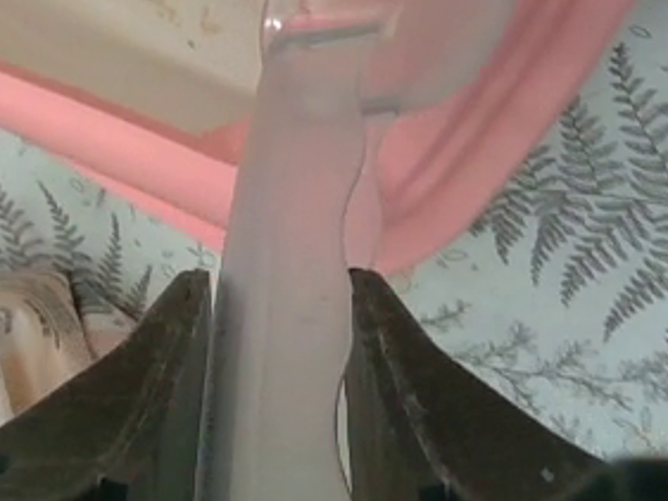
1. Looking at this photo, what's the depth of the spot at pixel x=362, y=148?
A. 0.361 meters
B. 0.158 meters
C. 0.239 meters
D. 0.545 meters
B
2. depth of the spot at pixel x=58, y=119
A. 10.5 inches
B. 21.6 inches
A
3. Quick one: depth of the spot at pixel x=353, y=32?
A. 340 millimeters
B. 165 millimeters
B
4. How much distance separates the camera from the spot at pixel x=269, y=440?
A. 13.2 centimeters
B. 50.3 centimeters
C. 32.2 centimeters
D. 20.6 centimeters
A
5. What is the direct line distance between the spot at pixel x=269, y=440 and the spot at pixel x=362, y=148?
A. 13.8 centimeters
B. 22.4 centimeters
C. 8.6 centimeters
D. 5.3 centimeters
D
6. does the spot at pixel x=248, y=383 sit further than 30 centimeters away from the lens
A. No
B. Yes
A
